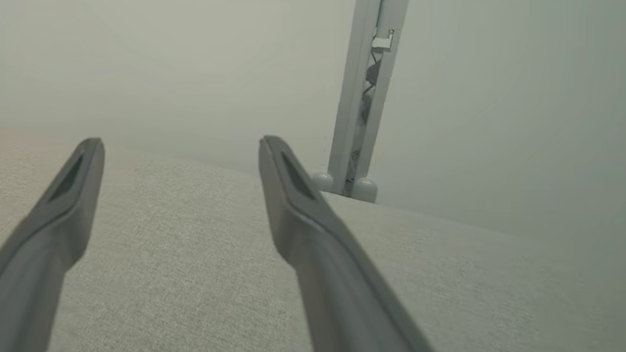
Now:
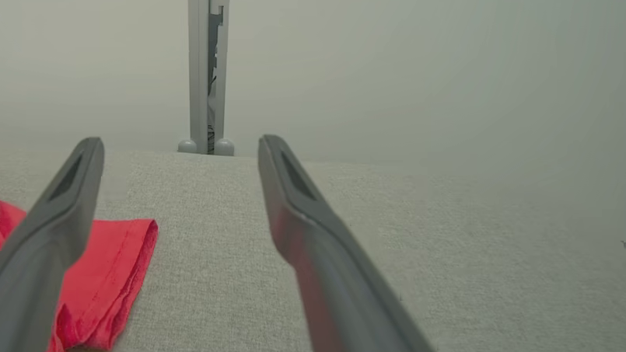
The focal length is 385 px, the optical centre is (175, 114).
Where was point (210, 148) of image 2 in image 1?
[348, 186]
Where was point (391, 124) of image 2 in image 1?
[595, 198]
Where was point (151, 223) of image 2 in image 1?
hidden
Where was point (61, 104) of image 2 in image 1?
[191, 117]
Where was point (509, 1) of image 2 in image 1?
out of view
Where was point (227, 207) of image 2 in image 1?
[422, 290]
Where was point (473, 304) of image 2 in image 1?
out of view
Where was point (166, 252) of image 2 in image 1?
hidden
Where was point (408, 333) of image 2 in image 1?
on the gripper
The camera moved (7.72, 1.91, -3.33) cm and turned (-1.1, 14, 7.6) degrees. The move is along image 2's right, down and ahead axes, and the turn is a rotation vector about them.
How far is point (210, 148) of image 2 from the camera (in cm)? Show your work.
Match in image 1: (348, 186)
Lens distortion: small
With the camera's turn undone = (348, 186) rotated by (1.1, -14, -7.6) degrees = (251, 158)
Shift in x = 251 - 210 = 41 px
Pixels from centre = 251 - 175 = 76 px
Depth = (focal length * move right - pixels from centre * move ahead) / shift = (385 * 7.72 - 76 * (-3.33)) / 41 = (2972.2 - (-253.08)) / 41 = 3225.28 / 41 = 78.7 cm
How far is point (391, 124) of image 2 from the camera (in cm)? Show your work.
Match in image 1: (595, 198)
Lens distortion: too large to triangulate
Depth by eye ~ 69.6 cm
